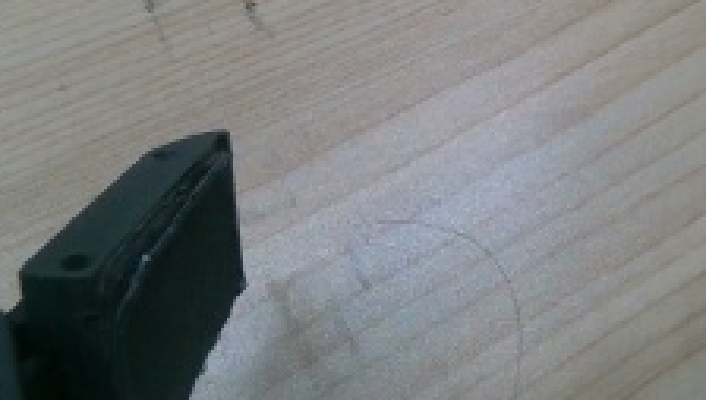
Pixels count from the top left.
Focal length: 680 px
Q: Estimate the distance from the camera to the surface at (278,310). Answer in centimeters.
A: 13.5 cm.
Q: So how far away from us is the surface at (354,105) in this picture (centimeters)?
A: 14.9 cm.
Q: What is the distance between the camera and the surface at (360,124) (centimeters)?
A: 14.7 cm.
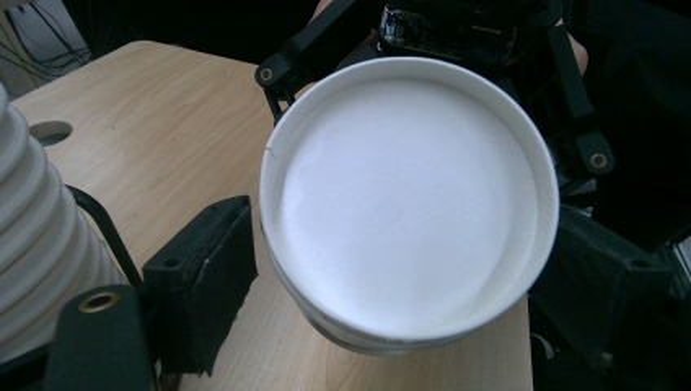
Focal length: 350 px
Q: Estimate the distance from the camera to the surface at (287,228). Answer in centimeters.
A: 6.9 cm.
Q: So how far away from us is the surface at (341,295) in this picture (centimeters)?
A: 7.6 cm.
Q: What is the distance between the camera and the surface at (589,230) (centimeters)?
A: 6.9 cm.
